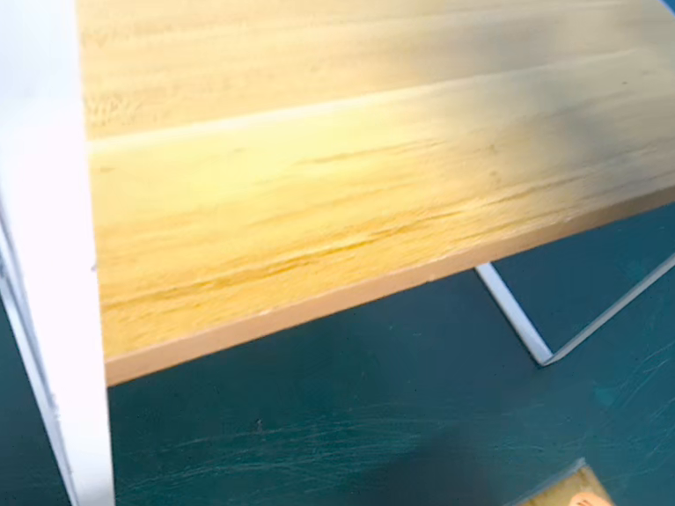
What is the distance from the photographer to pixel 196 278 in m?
0.125

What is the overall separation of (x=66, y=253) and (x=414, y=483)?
24.7 centimetres

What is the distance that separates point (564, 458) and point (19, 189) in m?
0.325

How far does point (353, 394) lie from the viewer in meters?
0.308

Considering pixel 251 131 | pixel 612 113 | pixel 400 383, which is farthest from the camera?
pixel 400 383

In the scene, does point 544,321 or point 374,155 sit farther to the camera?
point 544,321

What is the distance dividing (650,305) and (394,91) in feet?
1.020

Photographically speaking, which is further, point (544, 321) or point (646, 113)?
point (544, 321)

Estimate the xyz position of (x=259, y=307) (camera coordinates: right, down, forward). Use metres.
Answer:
(-0.017, 0.012, 0.125)

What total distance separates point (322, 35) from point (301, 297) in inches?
3.50

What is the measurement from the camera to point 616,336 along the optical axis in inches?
15.41

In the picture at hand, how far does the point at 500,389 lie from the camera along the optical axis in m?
0.340

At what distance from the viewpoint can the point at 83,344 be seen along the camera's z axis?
0.103m

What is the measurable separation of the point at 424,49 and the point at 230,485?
18.7 centimetres

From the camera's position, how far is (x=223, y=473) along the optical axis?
0.860ft

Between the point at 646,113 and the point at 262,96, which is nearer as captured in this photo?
the point at 262,96

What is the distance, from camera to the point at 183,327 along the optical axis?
0.385ft

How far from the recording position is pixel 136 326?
11.5cm

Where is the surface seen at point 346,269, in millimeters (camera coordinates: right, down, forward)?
(1, 5, 139)

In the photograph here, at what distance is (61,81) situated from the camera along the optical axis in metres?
0.067

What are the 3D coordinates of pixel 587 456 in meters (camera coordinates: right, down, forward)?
(0.137, 0.108, 0.336)

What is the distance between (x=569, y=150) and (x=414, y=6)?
6.7 cm

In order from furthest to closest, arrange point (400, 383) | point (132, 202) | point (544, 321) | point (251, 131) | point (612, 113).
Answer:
point (544, 321), point (400, 383), point (612, 113), point (251, 131), point (132, 202)
